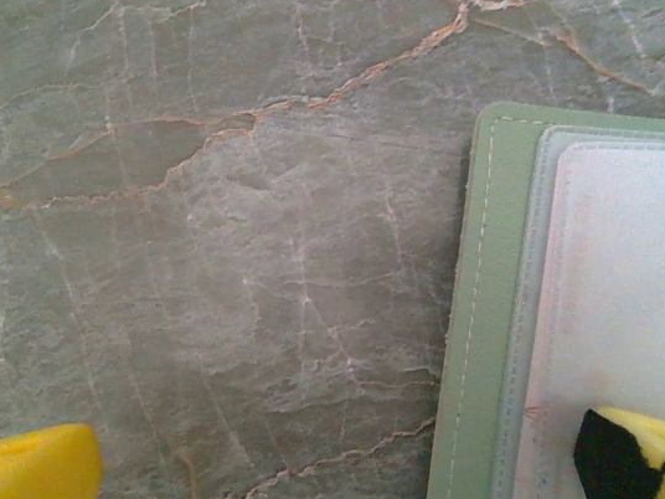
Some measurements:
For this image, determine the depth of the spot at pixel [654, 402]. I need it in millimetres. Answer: The depth is 98 millimetres.
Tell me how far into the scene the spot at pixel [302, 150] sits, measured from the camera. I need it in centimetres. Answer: The camera is 11.3 centimetres from the spot at pixel [302, 150].
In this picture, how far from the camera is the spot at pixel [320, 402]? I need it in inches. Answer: The camera is 4.3 inches from the spot at pixel [320, 402].
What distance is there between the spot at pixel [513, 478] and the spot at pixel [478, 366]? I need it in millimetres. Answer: approx 24 millimetres
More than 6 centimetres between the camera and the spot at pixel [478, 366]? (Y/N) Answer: Y.
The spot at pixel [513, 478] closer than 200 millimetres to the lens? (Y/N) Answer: Y.
